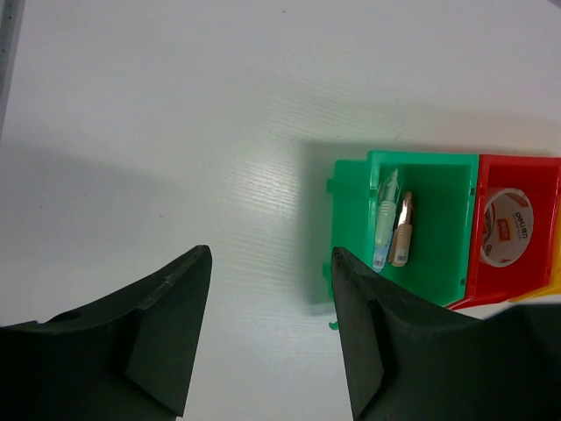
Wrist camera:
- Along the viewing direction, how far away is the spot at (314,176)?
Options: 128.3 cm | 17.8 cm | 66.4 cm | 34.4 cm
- 34.4 cm
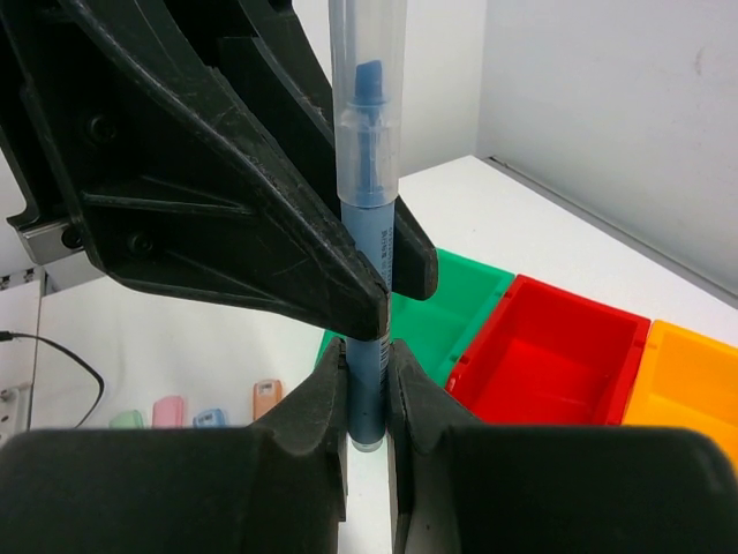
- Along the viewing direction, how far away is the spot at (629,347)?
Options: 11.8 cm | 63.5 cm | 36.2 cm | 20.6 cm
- 36.2 cm
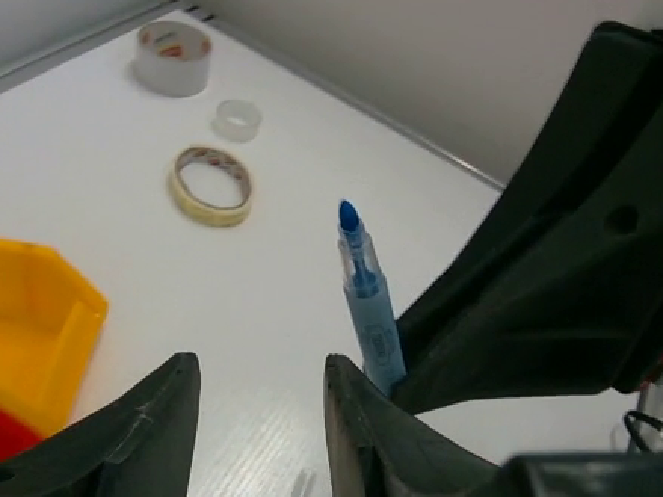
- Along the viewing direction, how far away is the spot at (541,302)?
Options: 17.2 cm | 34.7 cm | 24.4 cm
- 17.2 cm
